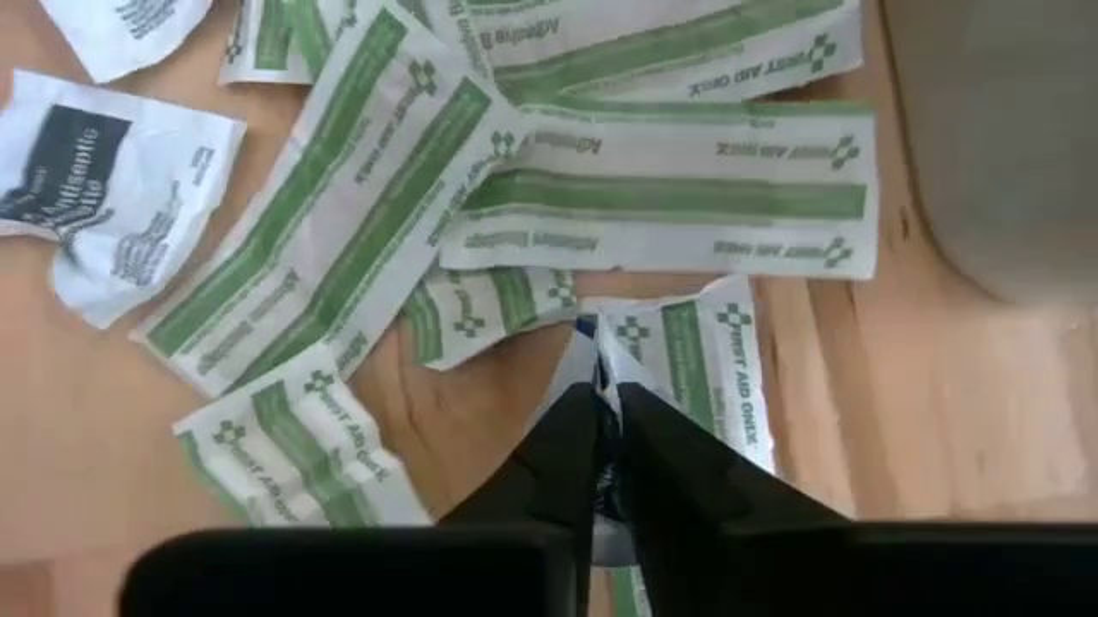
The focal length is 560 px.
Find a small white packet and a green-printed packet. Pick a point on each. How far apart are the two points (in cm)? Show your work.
Small white packet: at (115, 160), depth: about 10.6 cm
Green-printed packet: at (470, 307), depth: about 10.3 cm
Difference in the image plane: about 7.5 cm
Depth difference = 10.6 - 10.3 = 0.3 cm
Total distance = sqrt(difference in the image plane^2 + depth difference^2) = sqrt(7.5^2 + 0.3^2) = 7.5 cm
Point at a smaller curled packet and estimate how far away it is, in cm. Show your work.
Location: (287, 453)
Edge pixels: (235, 511), (378, 430)
Span in the image = sqrt((378 - 235)^2 + (511 - 430)^2) = 164 px
True span: about 3.1 cm
Depth = focal length * true span / span in the image = 560 * 3.1 / 164 = 10.6 cm
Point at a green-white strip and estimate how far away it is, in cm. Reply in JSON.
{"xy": [227, 285], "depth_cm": 10.4}
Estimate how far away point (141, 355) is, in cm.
10.5
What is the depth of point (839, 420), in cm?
10.1
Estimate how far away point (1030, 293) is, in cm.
10.0
